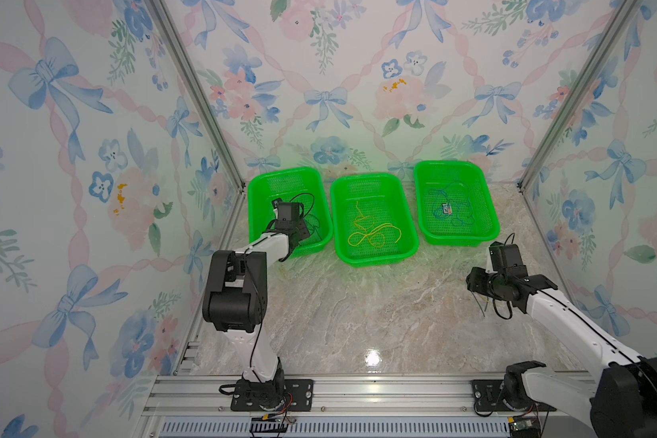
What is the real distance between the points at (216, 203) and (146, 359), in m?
0.542
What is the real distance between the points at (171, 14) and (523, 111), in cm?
110.1
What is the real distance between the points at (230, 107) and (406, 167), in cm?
67.8
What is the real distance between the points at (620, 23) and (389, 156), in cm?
74.4
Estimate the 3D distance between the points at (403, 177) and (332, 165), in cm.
29.8
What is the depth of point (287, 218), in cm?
79.6
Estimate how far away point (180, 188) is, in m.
0.880
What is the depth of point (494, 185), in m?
1.241
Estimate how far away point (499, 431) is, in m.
0.715
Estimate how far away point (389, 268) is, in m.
0.996
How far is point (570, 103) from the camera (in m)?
0.959
